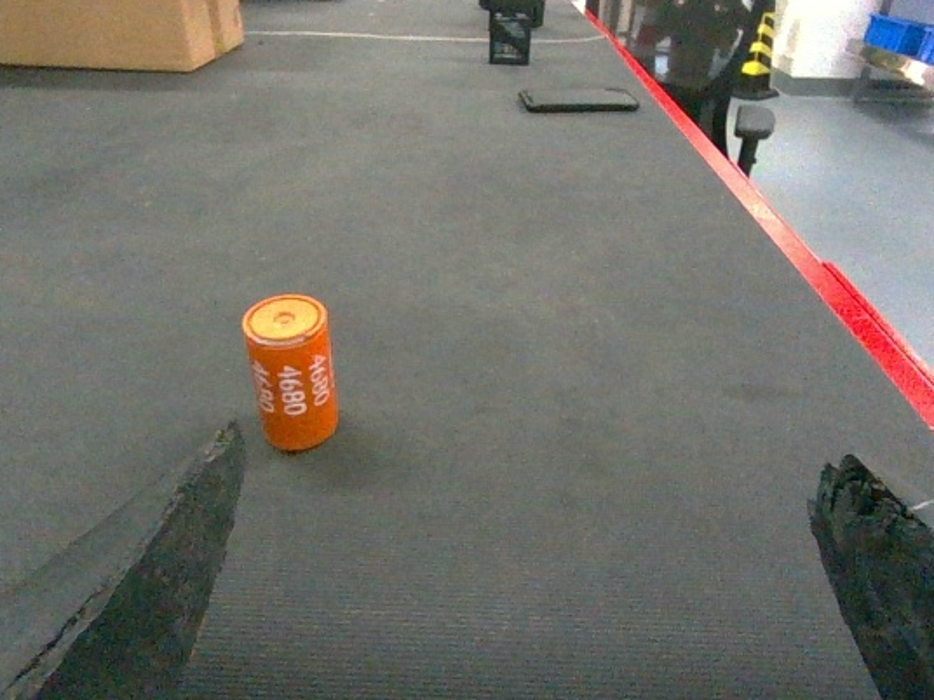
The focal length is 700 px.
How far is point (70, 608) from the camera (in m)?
0.067
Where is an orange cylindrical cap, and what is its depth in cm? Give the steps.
Position in the image: (284, 326)
Endpoints: (282, 297), (299, 449)
Apparent size = √((299 − 282)² + (449 − 297)²) = 153 px
Real size ≈ 8.8 cm
Depth = focal length × real size ÷ apparent size = 700 × 8.8 ÷ 153 = 40.3 cm
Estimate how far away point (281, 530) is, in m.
0.359
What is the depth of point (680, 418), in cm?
43.8
